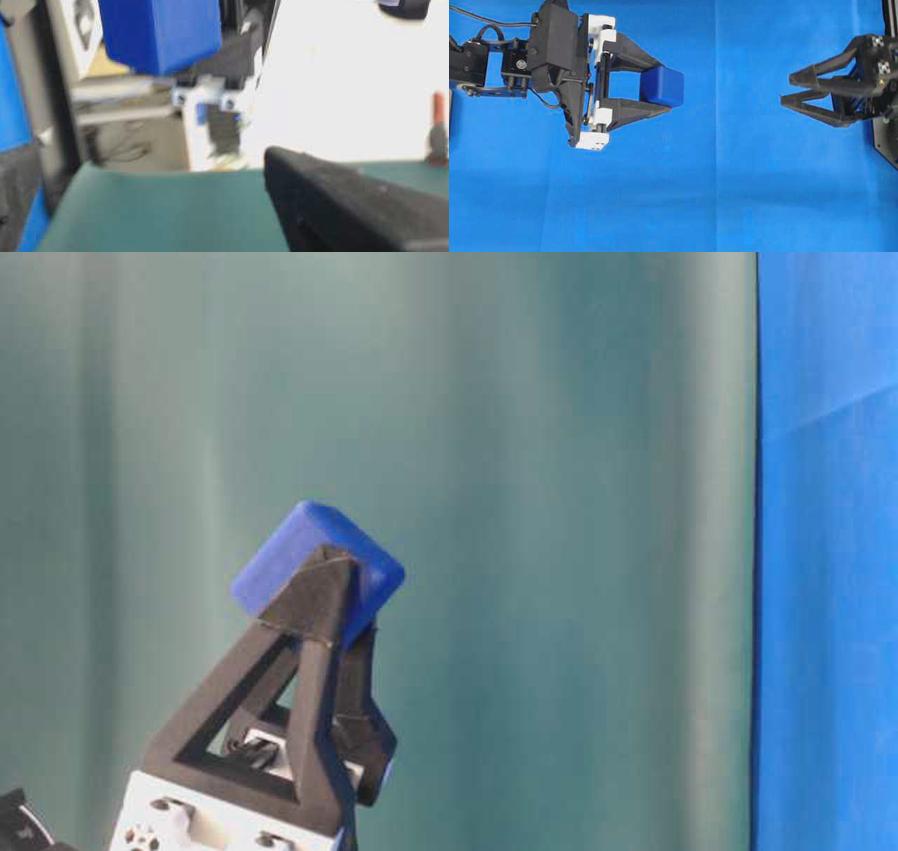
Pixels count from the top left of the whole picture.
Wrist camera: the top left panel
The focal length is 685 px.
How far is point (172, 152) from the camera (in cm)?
308.3
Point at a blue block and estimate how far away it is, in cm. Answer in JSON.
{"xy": [158, 14], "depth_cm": 27.3}
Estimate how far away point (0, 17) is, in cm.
73.7
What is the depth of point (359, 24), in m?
2.804
